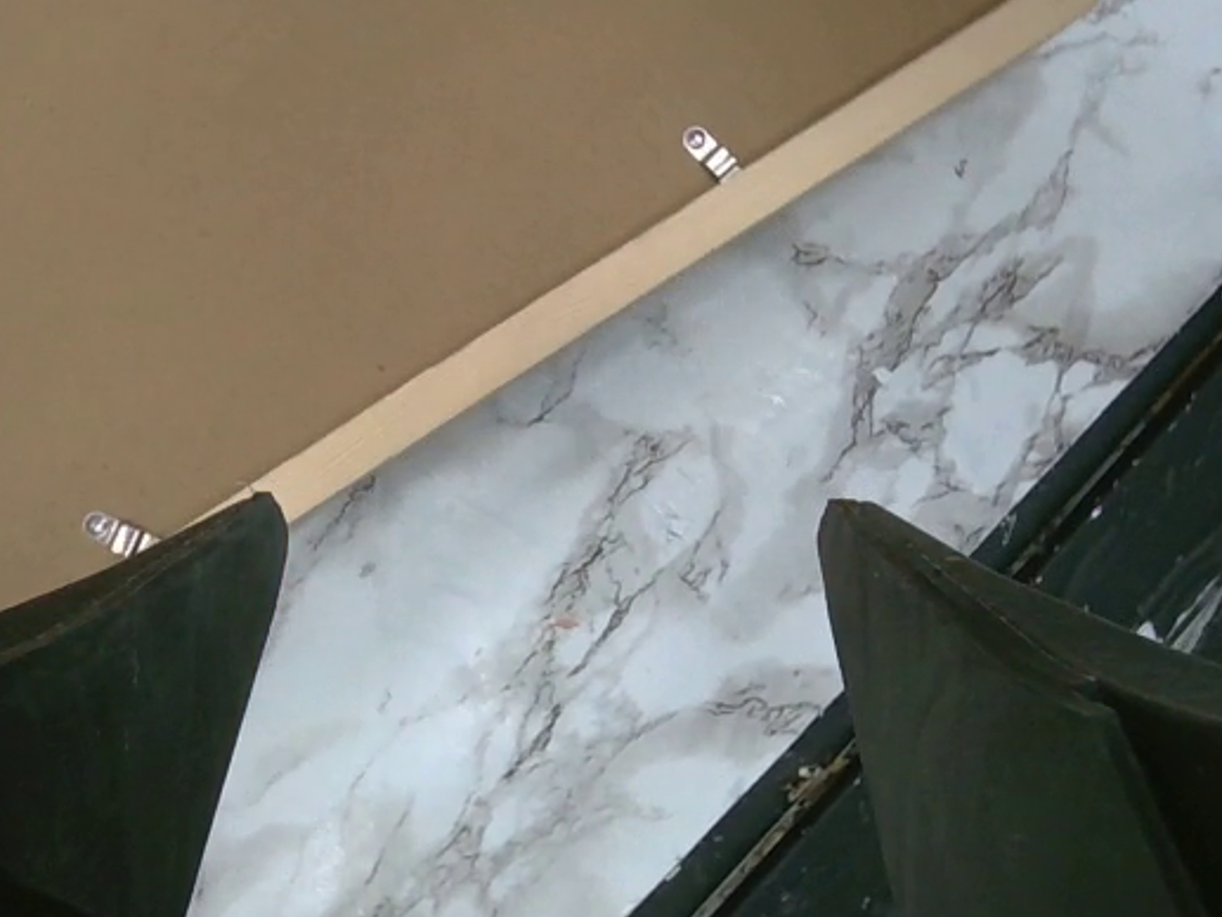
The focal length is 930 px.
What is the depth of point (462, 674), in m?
0.308
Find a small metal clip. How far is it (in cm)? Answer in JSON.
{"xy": [710, 152], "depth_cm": 27.0}
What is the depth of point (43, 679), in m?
0.082
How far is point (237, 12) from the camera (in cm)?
27.3
